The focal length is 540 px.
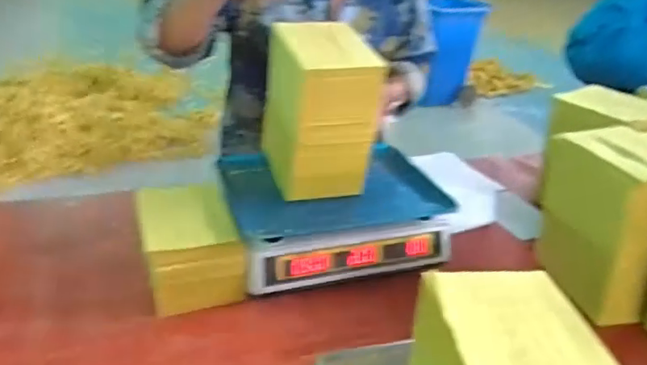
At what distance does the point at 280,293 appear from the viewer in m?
0.733

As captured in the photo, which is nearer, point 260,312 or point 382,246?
point 260,312

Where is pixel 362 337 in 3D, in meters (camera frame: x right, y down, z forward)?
(0.048, 0.190, 0.664)

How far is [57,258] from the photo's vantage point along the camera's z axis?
79.0cm

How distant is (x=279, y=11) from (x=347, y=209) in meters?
0.432

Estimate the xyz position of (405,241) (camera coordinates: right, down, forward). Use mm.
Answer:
(121, 86, 800)

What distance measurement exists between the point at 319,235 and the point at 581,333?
0.400 metres

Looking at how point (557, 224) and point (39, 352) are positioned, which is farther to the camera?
point (557, 224)

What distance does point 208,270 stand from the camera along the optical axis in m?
0.690

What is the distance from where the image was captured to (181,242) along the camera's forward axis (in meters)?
0.676

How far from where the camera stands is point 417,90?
1181 mm

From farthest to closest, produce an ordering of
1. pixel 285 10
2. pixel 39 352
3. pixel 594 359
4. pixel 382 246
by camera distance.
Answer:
pixel 285 10
pixel 382 246
pixel 39 352
pixel 594 359

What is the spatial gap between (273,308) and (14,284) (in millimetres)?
359

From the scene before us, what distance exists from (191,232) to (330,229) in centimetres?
20.0

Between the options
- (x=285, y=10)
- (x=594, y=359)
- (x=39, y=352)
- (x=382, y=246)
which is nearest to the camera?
(x=594, y=359)

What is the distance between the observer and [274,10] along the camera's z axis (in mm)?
1025

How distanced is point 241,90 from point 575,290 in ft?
2.274

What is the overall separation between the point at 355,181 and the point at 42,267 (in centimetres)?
46.6

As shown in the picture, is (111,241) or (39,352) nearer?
(39,352)

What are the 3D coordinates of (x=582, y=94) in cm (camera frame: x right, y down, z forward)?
(44.4, -15.0, 93.3)

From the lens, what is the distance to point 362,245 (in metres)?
0.778

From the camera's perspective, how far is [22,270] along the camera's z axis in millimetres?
764

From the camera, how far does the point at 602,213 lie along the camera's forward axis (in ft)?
2.359
